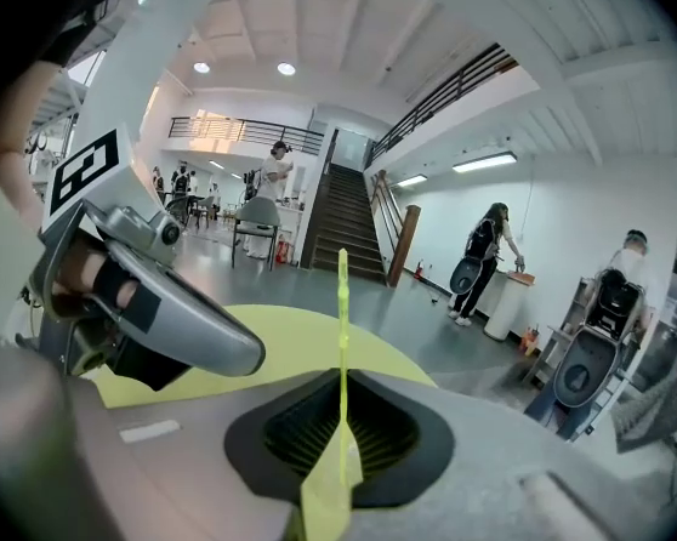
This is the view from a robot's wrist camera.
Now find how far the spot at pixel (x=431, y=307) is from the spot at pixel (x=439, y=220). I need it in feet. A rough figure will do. 8
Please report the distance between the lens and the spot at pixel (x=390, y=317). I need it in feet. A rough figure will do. 6
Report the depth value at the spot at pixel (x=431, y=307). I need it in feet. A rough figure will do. 7
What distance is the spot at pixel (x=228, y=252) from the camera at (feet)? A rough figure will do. 8
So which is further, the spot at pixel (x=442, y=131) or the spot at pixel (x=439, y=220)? spot at pixel (x=439, y=220)
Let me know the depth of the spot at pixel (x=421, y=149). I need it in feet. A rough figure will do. 9
